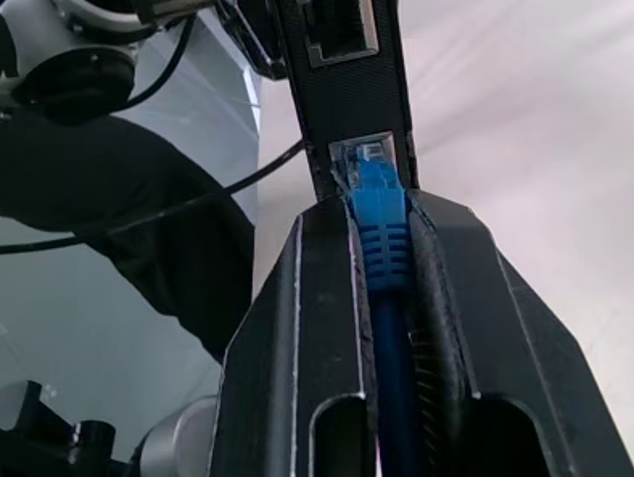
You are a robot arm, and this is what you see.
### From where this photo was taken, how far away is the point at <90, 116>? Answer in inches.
13.2 inches.

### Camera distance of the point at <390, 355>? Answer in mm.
79 millimetres.

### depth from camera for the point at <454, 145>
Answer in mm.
329 millimetres.

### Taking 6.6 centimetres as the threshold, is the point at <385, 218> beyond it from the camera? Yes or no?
Yes.

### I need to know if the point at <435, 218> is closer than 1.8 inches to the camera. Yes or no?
No.

